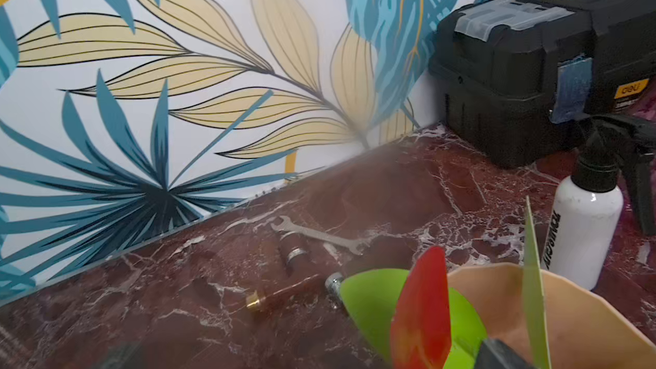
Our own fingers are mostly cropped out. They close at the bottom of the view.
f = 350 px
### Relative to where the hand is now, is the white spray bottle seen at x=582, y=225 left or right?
Right

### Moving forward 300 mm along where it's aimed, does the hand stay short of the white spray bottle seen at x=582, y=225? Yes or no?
No

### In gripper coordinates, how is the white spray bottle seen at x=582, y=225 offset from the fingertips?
245 mm right, 103 mm down and 188 mm forward

